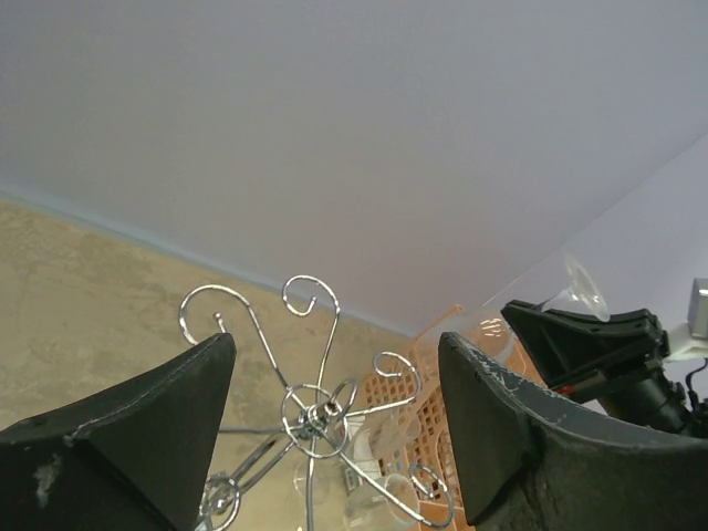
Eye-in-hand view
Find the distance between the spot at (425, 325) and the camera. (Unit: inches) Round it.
46 inches
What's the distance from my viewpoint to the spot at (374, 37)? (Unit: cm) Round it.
60 centimeters
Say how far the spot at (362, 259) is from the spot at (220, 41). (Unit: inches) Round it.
19 inches
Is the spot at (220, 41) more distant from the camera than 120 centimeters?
No
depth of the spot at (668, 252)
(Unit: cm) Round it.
84 centimeters
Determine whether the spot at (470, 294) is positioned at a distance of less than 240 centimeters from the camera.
Yes
